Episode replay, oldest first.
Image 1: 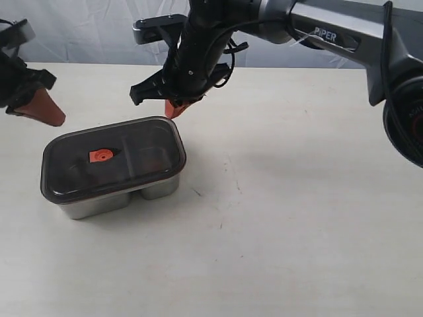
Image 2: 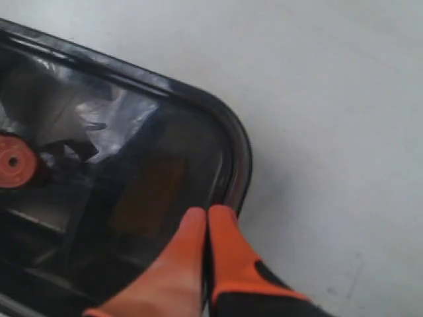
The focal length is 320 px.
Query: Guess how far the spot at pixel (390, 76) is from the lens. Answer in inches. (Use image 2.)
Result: About 9.0 inches
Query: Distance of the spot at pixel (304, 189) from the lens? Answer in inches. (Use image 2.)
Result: About 9.2 inches
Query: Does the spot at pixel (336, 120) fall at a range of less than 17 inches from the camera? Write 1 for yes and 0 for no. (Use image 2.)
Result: 1
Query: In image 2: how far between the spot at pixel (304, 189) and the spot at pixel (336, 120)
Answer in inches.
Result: About 2.1 inches
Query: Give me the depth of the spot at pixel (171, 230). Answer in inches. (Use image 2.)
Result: About 9.0 inches
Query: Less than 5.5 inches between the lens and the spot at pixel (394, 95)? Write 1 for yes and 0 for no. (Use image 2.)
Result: 0
